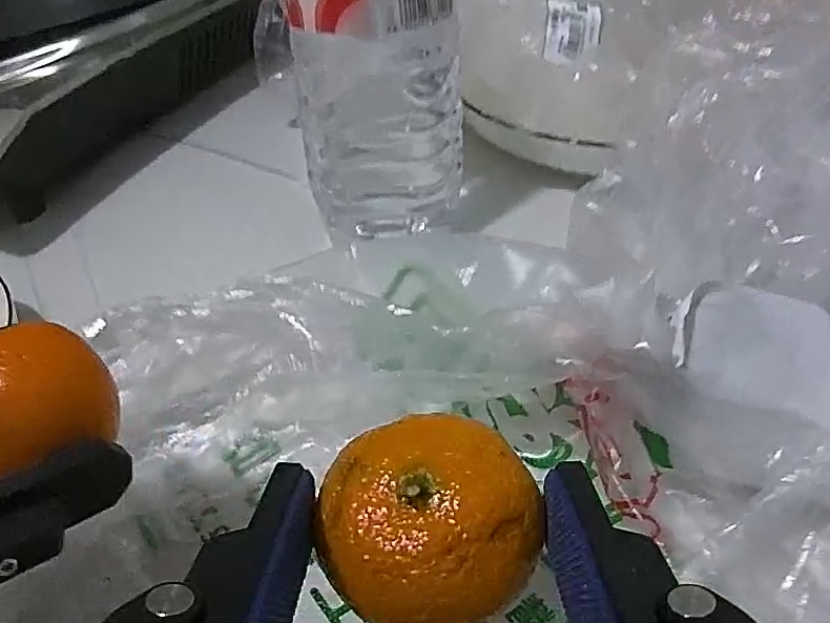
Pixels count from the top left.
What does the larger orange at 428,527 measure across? It measures about 4.0 cm.
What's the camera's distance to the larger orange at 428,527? I'd say 10.3 cm.
